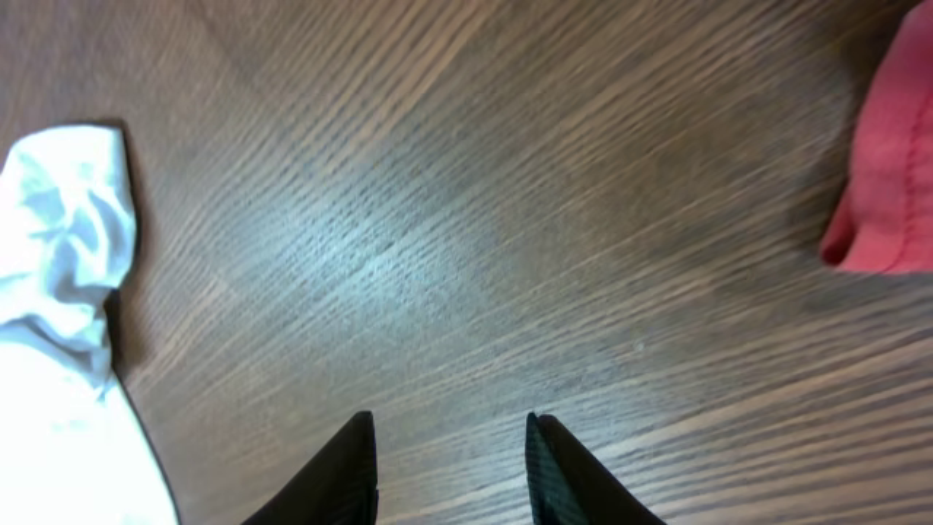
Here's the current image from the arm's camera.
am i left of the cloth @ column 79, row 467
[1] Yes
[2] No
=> 2
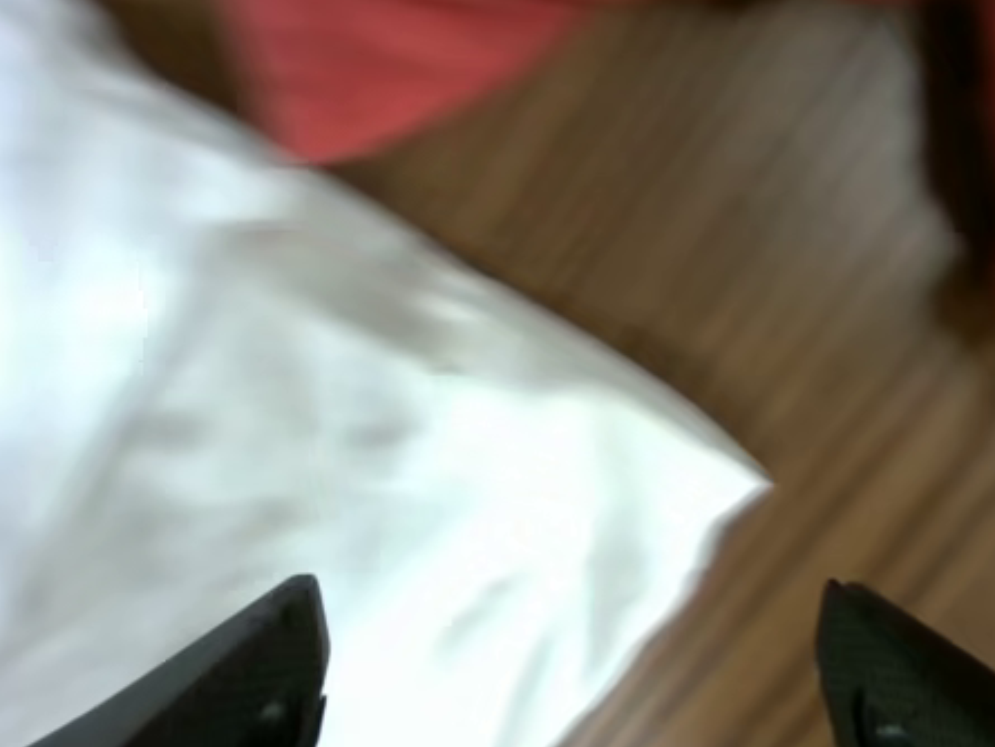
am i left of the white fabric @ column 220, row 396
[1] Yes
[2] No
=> 2
